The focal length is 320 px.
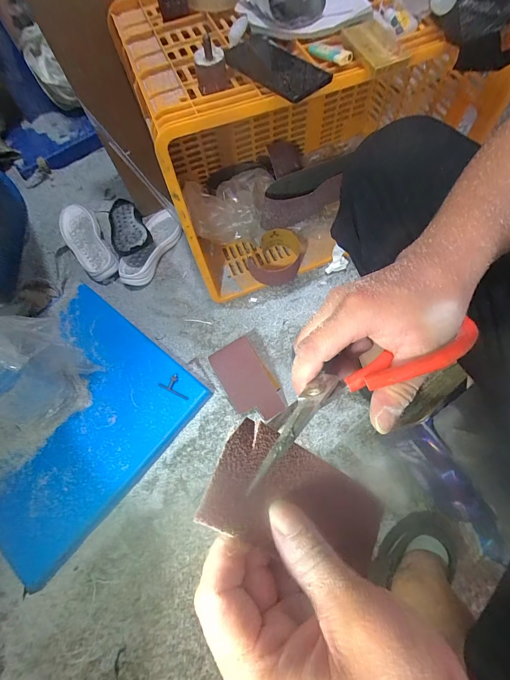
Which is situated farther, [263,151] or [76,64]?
[263,151]

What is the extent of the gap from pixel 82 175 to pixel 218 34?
2.538 ft

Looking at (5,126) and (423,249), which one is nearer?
(423,249)

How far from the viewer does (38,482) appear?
0.661m

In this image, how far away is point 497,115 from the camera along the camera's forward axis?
611 millimetres

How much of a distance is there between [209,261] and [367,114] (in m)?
0.657

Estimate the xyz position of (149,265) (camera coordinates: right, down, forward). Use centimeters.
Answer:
(-29.2, -20.7, 87.6)

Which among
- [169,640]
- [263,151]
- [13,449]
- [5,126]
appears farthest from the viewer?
[5,126]

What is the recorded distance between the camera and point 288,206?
76.9 cm

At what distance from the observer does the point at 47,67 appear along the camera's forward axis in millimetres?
1028

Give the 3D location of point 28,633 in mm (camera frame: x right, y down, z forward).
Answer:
(-428, 556, 598)

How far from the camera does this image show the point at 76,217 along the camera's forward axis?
3.045 ft

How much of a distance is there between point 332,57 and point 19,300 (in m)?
0.902

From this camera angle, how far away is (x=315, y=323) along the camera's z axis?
0.226 m

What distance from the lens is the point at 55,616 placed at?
605 mm

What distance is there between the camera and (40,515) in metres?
0.630

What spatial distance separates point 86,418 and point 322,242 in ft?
2.410

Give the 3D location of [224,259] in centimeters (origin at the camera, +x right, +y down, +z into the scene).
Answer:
(-8.5, -22.7, 89.1)

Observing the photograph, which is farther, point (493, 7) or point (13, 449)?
point (13, 449)

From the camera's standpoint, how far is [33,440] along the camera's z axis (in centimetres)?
69.5

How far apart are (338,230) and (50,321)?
1.743 ft

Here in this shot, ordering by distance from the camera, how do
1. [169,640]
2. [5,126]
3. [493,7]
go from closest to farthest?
[493,7] < [169,640] < [5,126]

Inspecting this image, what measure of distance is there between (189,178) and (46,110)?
0.643 m
